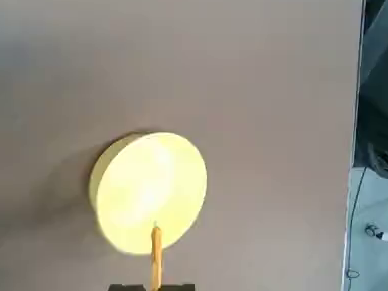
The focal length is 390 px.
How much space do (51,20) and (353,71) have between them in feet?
1.421

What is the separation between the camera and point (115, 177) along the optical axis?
1.234 feet

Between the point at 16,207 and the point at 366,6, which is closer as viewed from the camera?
the point at 16,207

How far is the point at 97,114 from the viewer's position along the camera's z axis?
0.357m

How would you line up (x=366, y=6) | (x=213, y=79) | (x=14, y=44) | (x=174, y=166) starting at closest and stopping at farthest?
(x=14, y=44) < (x=174, y=166) < (x=213, y=79) < (x=366, y=6)

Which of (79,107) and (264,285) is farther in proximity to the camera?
(264,285)

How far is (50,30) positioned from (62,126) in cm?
7.8

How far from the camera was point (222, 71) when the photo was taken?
1.428 ft

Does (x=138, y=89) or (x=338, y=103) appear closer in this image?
(x=138, y=89)

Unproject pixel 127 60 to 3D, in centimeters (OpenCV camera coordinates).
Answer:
(-6.1, -7.7, 36.4)

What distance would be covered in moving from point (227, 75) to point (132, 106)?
0.123 metres

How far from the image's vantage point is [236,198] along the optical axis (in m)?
0.497

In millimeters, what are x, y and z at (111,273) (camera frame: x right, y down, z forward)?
(-89, 138, 405)

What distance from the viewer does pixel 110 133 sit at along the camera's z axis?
0.369 m

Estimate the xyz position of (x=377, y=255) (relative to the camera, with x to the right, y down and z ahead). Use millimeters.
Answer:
(1237, 743, 2612)

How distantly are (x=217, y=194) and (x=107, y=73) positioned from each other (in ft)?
0.662

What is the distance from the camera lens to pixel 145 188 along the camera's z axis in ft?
1.315

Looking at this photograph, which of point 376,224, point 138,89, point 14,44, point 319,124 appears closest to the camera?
point 14,44

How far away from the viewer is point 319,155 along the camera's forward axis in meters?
0.582

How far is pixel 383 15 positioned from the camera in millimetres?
814

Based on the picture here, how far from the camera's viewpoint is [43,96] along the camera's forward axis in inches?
12.78

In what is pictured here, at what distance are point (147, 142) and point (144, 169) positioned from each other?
0.030m

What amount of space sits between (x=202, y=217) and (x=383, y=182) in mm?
2251
